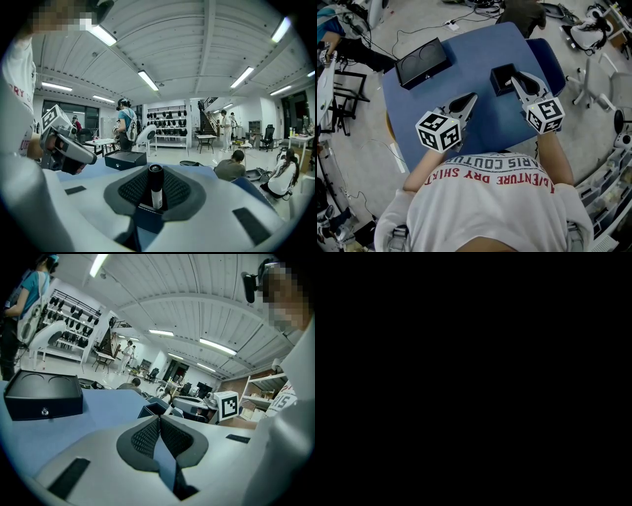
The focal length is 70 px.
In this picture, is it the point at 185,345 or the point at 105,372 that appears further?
the point at 185,345

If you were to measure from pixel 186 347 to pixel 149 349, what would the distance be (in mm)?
2254

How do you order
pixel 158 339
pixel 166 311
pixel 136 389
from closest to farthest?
pixel 136 389, pixel 166 311, pixel 158 339

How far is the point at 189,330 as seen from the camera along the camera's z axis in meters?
2.350

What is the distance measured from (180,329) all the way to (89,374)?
11.943 ft

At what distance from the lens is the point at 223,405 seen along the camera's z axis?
13.2cm

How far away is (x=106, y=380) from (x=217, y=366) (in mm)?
5466

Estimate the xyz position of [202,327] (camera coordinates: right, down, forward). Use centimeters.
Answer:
(138.6, -162.4, 185.8)

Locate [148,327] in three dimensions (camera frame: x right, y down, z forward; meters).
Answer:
(-0.506, -2.758, 3.447)

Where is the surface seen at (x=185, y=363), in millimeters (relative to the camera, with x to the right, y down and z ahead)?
(1762, -1020, 4484)

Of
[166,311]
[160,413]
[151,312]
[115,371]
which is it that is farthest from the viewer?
[115,371]

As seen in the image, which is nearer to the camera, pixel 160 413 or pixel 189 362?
pixel 160 413

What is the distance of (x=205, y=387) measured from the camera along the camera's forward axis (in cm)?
426.5

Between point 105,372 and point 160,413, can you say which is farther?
point 105,372

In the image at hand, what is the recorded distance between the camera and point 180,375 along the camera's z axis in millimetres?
4628

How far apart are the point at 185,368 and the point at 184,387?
1.262 m

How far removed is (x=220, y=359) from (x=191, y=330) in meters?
2.017

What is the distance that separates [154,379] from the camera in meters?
4.580

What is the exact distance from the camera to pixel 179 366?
467.8cm

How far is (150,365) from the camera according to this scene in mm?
4546

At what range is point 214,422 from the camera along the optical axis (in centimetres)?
13.7

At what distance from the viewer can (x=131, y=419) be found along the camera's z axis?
0.297 m

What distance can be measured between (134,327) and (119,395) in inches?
171.39
